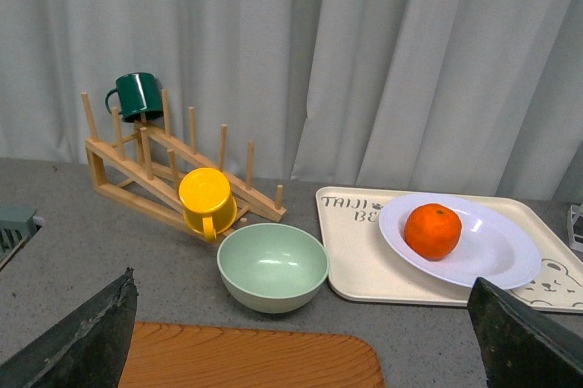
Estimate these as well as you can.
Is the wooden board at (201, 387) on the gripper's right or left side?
Left.
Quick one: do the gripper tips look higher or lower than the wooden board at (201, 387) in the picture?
Higher.
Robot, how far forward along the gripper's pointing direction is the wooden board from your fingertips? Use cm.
17.1 cm.
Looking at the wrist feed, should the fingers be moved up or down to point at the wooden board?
Down.
